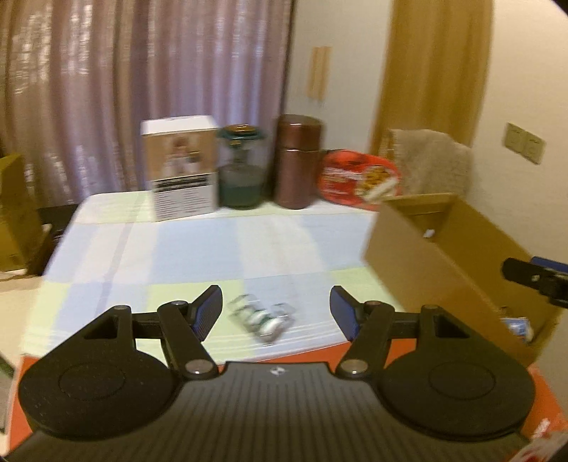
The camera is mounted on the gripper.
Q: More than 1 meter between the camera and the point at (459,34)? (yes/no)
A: No.
